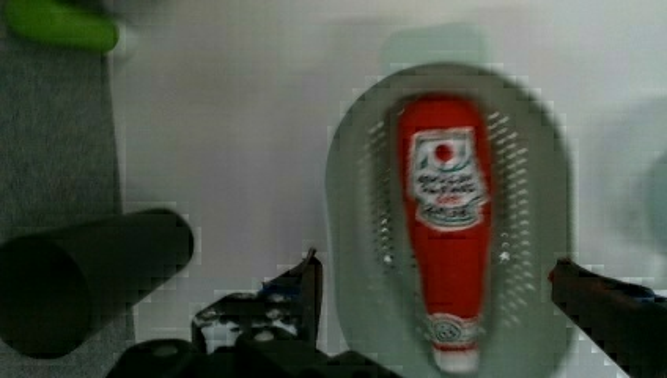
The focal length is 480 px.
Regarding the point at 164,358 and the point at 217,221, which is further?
the point at 217,221

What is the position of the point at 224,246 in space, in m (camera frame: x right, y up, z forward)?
(-0.090, -0.049, 0.376)

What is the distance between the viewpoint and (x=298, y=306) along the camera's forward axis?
0.386 feet

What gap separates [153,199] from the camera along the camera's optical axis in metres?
0.37

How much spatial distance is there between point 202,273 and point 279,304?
27.4cm

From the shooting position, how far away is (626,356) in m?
0.13

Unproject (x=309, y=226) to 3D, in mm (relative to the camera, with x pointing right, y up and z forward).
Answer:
(-25, -33, 381)

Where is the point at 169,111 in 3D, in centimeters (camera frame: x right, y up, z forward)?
(-13.3, 5.6, 37.7)

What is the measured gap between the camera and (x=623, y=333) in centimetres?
13.0

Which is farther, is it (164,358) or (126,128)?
(126,128)

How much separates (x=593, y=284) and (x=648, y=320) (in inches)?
1.06

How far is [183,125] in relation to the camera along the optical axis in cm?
37.7

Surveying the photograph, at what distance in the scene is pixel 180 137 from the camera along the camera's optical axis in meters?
0.38

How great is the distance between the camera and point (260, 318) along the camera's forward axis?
111mm

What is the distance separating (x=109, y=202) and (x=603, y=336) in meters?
0.34

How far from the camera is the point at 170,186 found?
37.4 cm

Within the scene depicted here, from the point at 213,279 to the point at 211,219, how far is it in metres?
0.05

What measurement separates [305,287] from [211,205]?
0.859 ft

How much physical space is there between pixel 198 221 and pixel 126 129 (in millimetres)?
90

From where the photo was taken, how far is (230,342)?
10.5 cm
